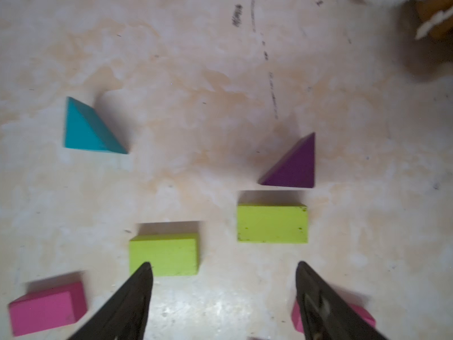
Query: What distance along the pointing axis separates the jaws from the purple wedge at (295,167)? (Unit: inches) Format: JSON
Result: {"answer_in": 2.8}
Query: What distance along the pointing axis separates the jaws from the lime brick at (272,223)? (Unit: inches) Format: JSON
Result: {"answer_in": 2.5}
Query: In the left-right direction, how far is the purple wedge at (295,167) from the fingers? (Unit: inches) Format: JSON Use signs: + is right.
Result: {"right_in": 2.3}
